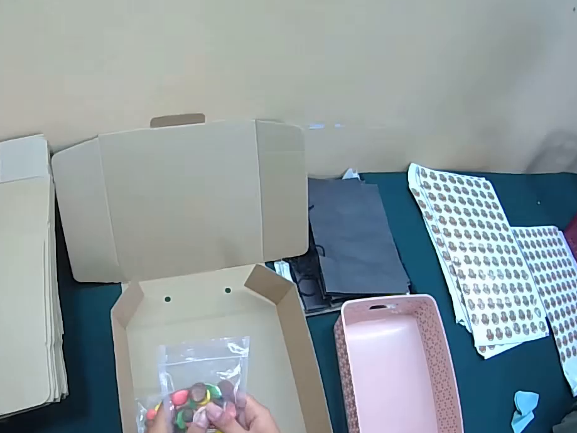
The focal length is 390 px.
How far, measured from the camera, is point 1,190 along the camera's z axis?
19.84 inches

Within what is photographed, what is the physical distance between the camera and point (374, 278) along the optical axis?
0.81m

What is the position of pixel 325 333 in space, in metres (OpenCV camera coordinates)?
(0.081, 0.229, 0.752)

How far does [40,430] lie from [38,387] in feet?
0.68

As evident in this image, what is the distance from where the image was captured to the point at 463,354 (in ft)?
2.45

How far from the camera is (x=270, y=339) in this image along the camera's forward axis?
2.395ft

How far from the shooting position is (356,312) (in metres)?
0.72

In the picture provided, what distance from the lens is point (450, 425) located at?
64.7cm

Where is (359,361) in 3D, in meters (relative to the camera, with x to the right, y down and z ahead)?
(0.148, 0.271, 0.705)

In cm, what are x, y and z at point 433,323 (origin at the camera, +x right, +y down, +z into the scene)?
(31.8, 20.8, 75.8)

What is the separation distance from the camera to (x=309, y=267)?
789 mm

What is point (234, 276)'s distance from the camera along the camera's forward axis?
76.4 cm

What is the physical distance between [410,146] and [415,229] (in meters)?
0.22

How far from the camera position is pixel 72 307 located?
62.3 centimetres

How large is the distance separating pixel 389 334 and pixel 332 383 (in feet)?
0.53
